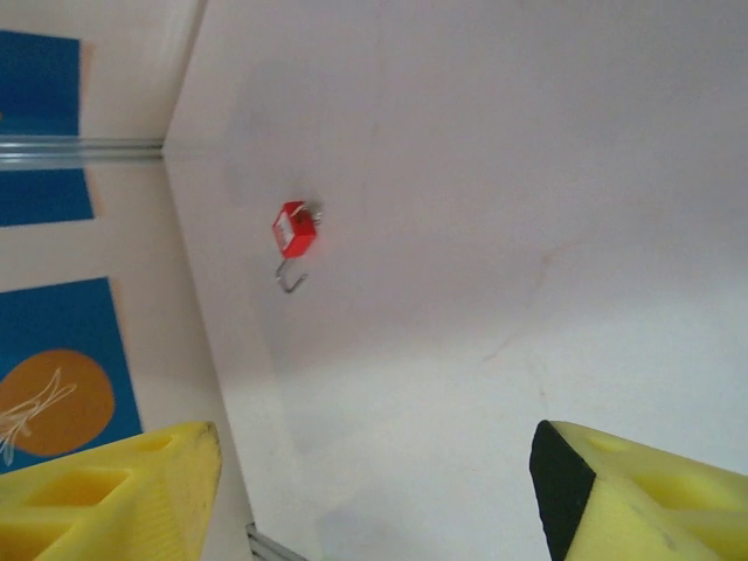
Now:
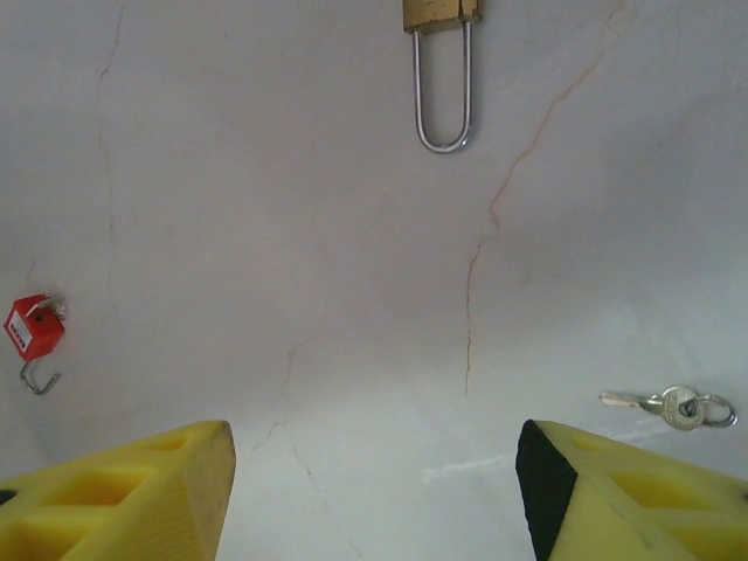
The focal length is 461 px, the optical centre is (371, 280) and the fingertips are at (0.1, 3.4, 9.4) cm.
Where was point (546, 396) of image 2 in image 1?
out of view
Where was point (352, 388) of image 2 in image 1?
[619, 300]
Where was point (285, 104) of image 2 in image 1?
out of view
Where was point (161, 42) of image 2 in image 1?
out of view
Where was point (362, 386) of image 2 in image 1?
[634, 298]
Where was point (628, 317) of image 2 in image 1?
out of view
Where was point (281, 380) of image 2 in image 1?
[529, 286]
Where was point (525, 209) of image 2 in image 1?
out of view
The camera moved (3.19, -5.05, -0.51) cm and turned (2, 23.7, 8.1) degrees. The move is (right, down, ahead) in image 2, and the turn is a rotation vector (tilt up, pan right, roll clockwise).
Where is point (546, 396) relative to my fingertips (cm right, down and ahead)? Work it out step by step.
Match in image 1: out of view, so can't triangulate
Estimated depth ≈ 19.6 cm
Right of the camera = (x - centre x) × depth / focal length = (546 - 371) × 19.6 / 461 = 7.4 cm
Down from the camera = (y - centre y) × depth / focal length = (396 - 280) × 19.6 / 461 = 4.9 cm
From the fingertips = (right, down, depth) - fingertips = (7.4, 4.9, 19.6) - (0.1, 3.4, 9.4) = (7.3, 1.5, 10.2) cm
Between the fingers? no
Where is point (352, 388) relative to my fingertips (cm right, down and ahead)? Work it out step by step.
Match in image 1: (619, 300)
Lens distortion: small
With the camera's turn undone = (619, 300) rotated by (-2, -23.7, -8.1) degrees = (410, 295)
Parallax in y = 295 - 388 = -93 px
Pixels from centre = 295 - 280 = 15 px
Depth = (focal length × move down - pixels from centre × move ahead) / parallax = (461 × (-5.05) - 15 × (-0.51)) / (-93) = (-2328.05 - (-7.65)) / (-93) = -2320.4 / (-93) = 25.0 cm
Right of the camera = (x - centre x) × depth / focal length = (352 - 371) × 25.0 / 461 = -1.0 cm
Down from the camera = (y - centre y) × depth / focal length = (388 - 280) × 25.0 / 461 = 5.9 cm
From the fingertips = (right, down, depth) - fingertips = (-1.0, 5.9, 25.0) - (0.1, 3.4, 9.4) = (-1.1, 2.5, 15.6) cm
Between the fingers? no
